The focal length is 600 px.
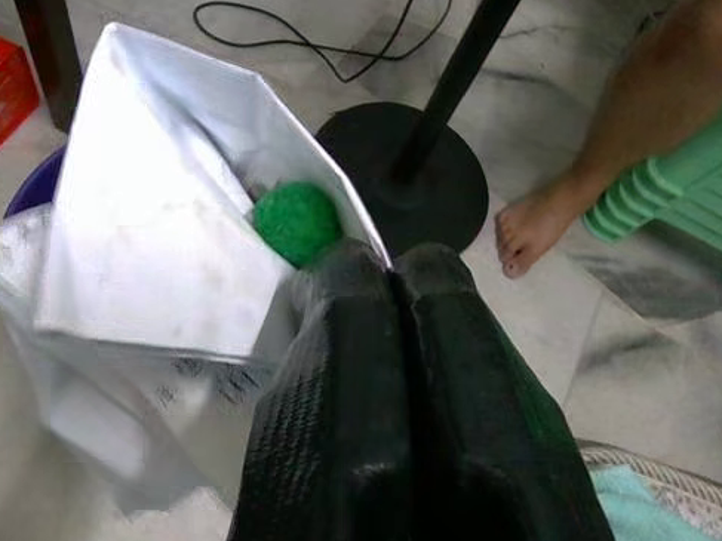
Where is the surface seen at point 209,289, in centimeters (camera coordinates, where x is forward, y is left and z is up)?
(10.6, 2.7, -0.3)

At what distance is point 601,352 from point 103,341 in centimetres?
93.0

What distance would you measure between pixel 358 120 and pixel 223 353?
876 millimetres

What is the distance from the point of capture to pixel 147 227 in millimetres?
101

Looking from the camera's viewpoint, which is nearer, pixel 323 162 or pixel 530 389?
pixel 530 389

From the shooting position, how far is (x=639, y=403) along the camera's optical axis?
0.91 metres

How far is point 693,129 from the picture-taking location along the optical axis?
683mm

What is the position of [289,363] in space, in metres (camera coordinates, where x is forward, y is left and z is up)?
(0.068, 0.008, -0.010)

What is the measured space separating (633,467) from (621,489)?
0.03 meters

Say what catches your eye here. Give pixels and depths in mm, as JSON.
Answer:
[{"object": "crumpled white paper wrapper", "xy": [163, 242], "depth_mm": 102}, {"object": "small green ball", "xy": [294, 221], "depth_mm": 110}]

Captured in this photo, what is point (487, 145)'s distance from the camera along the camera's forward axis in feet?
3.38

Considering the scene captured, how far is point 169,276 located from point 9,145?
86.1cm

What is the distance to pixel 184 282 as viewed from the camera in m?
0.10

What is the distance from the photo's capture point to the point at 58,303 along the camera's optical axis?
0.288 ft

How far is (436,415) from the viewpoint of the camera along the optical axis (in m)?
0.06

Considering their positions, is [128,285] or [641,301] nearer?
[128,285]

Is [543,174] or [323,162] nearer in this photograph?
[323,162]

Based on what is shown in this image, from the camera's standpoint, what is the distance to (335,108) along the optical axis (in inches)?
38.03
